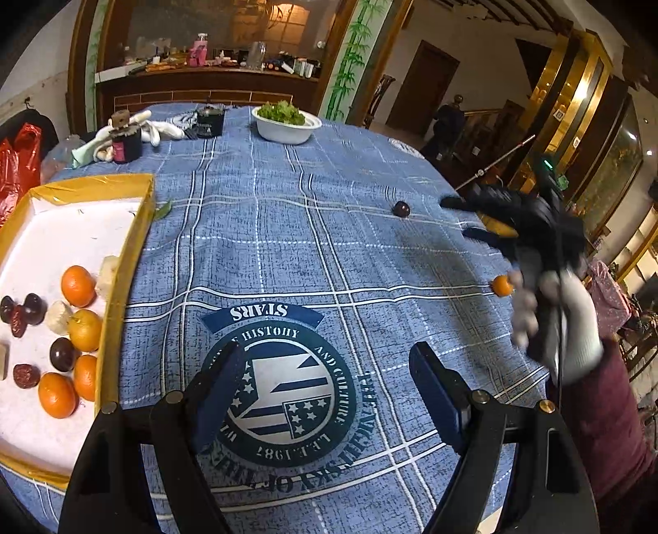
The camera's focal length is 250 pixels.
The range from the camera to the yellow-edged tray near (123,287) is 15.7cm.
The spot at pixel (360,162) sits 48.7cm from the camera.
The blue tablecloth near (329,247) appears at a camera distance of 28.8cm.
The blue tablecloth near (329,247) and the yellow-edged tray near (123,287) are 21.8cm apart.
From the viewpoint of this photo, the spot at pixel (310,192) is 35.2cm away.
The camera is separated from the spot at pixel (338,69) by 100.7cm.
